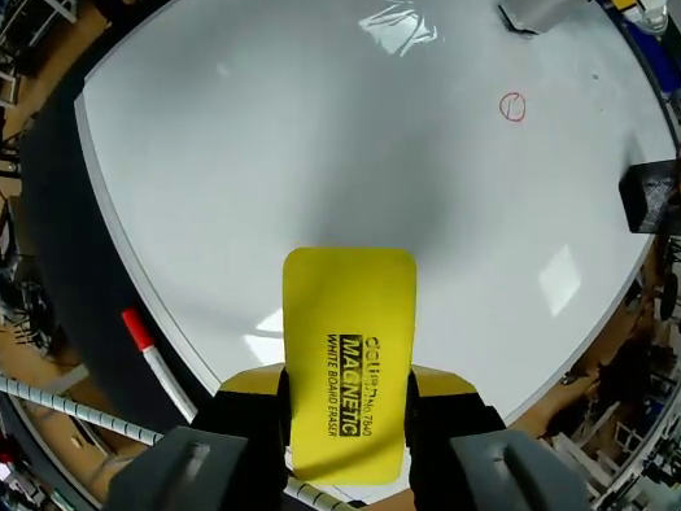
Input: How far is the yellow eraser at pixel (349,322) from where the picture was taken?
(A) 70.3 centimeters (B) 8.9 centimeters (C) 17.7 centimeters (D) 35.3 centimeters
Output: B
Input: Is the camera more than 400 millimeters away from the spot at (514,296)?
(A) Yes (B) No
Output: B
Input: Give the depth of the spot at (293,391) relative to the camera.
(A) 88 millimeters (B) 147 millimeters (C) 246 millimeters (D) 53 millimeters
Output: A
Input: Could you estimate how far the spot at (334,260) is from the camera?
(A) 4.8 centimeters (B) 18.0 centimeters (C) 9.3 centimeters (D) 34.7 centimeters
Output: C
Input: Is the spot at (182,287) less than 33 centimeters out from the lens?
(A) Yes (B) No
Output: A
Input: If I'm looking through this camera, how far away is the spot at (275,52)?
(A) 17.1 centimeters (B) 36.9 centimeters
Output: A
